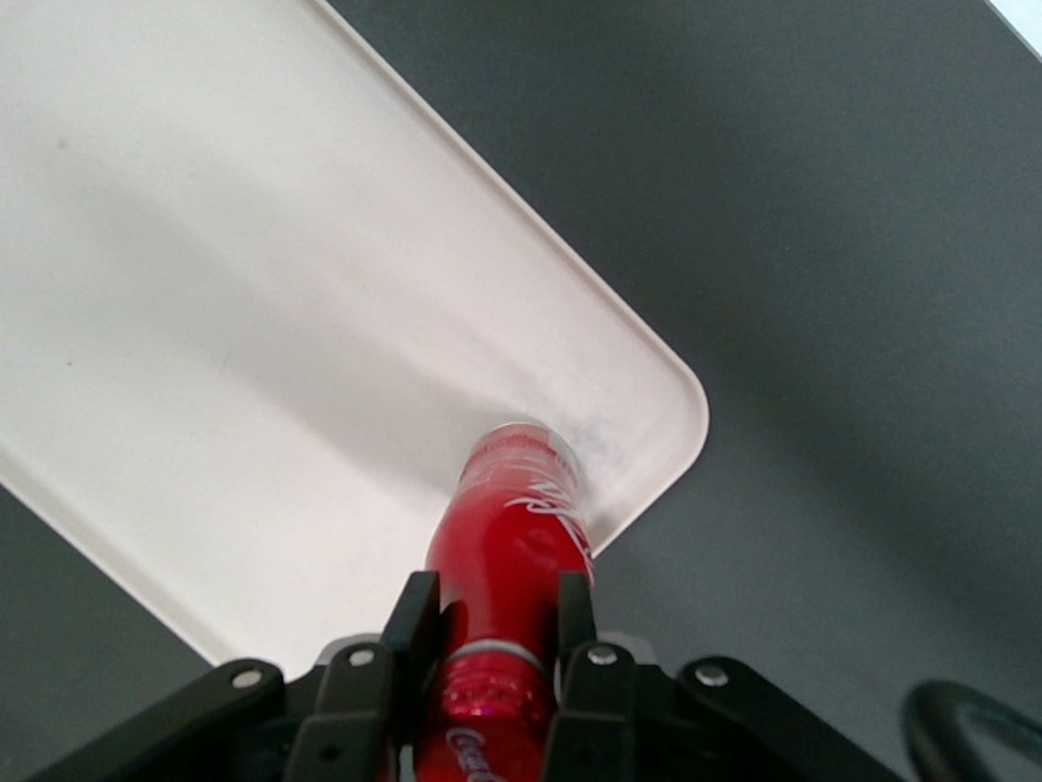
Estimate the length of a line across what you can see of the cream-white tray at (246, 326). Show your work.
Physical size ≈ 27.4 cm
Edge pixels: (51, 525), (450, 129)
Size in pixels = sqrt((450 - 51)^2 + (525 - 129)^2) = 562 px
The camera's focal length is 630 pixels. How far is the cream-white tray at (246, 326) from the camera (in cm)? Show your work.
Distance = focal length * physical size / size in pixels = 630 * 27.4 / 562 = 30.7 cm
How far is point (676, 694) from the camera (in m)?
0.103
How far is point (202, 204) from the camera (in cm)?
28.6
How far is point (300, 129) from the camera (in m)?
0.281
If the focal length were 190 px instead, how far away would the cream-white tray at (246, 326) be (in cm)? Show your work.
Distance = focal length * physical size / size in pixels = 190 * 27.4 / 562 = 9.3 cm
